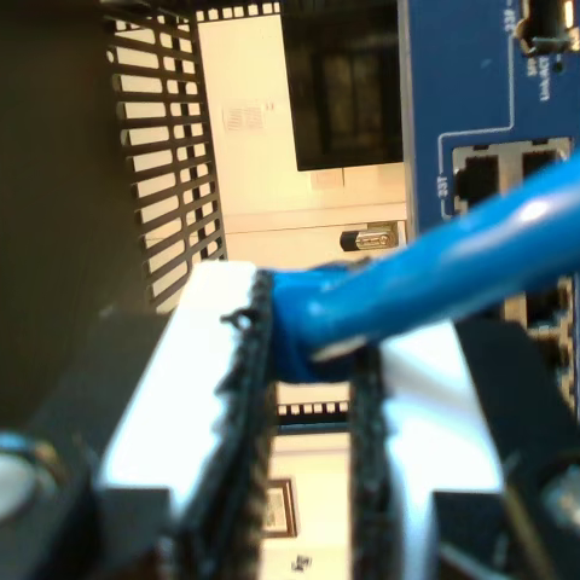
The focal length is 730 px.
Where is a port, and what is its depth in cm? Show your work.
Position in the image: (546, 30)
Edge pixels: (516, 28), (578, 28)
Span in pixels = 578 - 516 = 62 px
Actual span ~ 1.3 cm
Distance from the camera = focal length * actual span / span in pixels = 730 * 1.3 / 62 = 15.3 cm
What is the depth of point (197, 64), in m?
0.556
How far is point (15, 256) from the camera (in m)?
0.284
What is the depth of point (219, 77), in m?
2.765
